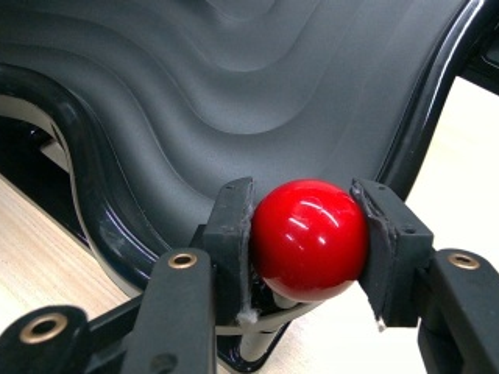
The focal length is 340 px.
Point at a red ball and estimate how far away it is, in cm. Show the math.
Location: (307, 240)
Edges: (308, 179), (308, 301)
Size in the image = 301 - 179 = 122 px
Actual size: about 3.2 cm
Depth = focal length * actual size / size in the image = 340 * 3.2 / 122 = 8.9 cm
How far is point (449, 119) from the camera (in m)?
0.384
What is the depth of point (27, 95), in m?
0.123
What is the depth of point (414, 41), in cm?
14.1
